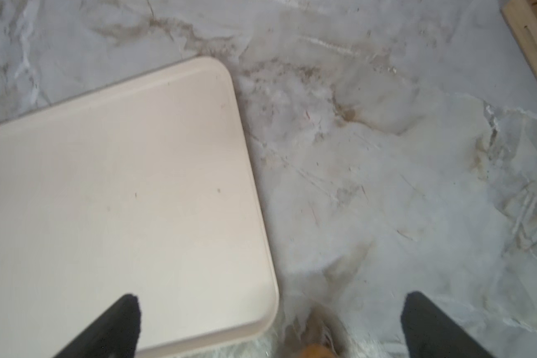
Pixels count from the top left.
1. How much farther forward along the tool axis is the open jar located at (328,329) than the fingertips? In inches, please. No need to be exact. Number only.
4
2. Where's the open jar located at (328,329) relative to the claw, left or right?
right
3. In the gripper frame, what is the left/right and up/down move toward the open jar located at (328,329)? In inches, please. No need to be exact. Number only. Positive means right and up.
(2, -6)
